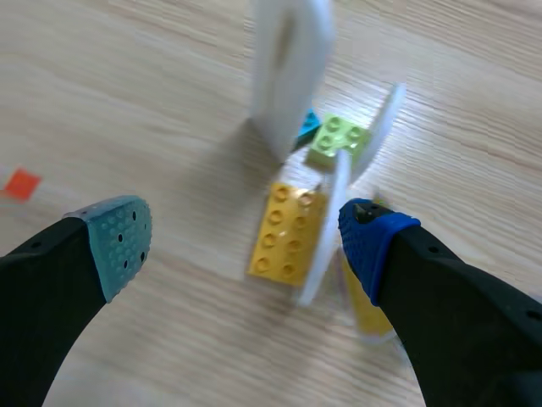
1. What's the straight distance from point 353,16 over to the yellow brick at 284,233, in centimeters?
20.5 cm.
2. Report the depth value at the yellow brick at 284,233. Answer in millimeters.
229 mm.
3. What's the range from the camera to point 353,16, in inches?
11.4 in.
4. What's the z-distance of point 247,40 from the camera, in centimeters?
27.6 cm.
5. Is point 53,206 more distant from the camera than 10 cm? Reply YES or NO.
YES.
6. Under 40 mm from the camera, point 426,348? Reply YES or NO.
NO.
